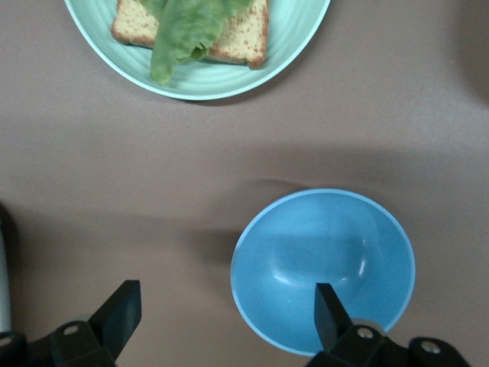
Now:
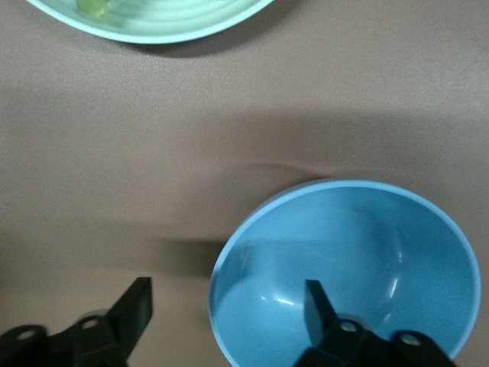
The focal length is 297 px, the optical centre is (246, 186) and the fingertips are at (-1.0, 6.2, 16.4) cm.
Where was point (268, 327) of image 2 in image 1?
[271, 298]
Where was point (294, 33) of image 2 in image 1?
[290, 91]
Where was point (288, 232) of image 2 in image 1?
[286, 227]
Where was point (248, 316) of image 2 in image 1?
[257, 288]
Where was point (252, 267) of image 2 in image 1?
[260, 254]
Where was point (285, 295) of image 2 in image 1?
[284, 275]
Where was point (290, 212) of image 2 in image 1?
[287, 213]
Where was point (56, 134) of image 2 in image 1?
[121, 156]
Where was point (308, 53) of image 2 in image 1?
[299, 104]
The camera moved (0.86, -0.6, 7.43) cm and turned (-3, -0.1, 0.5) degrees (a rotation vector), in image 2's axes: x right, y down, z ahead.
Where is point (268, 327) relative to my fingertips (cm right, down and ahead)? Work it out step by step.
In image 1: (271, 298)
Lens distortion: small
Corrected for the turn = (271, 298) rotated by (3, 0.1, -0.5) degrees = (272, 280)
Shift in y = 280 - 327 = -47 px
Pixels from centre = 280 - 186 = 94 px
Depth = (focal length * move down - pixels from centre * move ahead) / shift = (297 * (-0.6) - 94 * 7.43) / (-47) = (-178.2 - 698.42) / (-47) = -876.62 / (-47) = 18.7 cm
Right of the camera = (x - centre x) * depth / focal length = (268 - 246) * 18.7 / 297 = 1.4 cm
Down from the camera = (y - centre y) * depth / focal length = (327 - 186) * 18.7 / 297 = 8.9 cm
From the fingertips = (right, down, depth) - fingertips = (1.4, 8.9, 18.7) - (-1.0, 6.2, 16.4) = (2.4, 2.7, 2.3) cm
Would closing now pinch that exact spot? no
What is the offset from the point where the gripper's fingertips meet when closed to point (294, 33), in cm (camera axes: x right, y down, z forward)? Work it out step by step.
In image 1: (290, 91)
Lens distortion: small
Corrected for the turn = (290, 91) rotated by (3, 0.1, -0.5) degrees = (290, 73)
Shift in y = 73 - 33 = 40 px
Pixels from centre = 73 - 186 = -113 px
Depth = (focal length * move down - pixels from centre * move ahead) / shift = (297 * (-0.6) - (-113) * 7.43) / 40 = (-178.2 - (-839.59)) / 40 = 661.39 / 40 = 16.5 cm
Right of the camera = (x - centre x) * depth / focal length = (294 - 246) * 16.5 / 297 = 2.7 cm
Down from the camera = (y - centre y) * depth / focal length = (33 - 186) * 16.5 / 297 = -8.5 cm
From the fingertips = (right, down, depth) - fingertips = (2.7, -8.5, 16.5) - (-1.0, 6.2, 16.4) = (3.7, -14.7, 0.1) cm
Would closing now pinch that exact spot? no
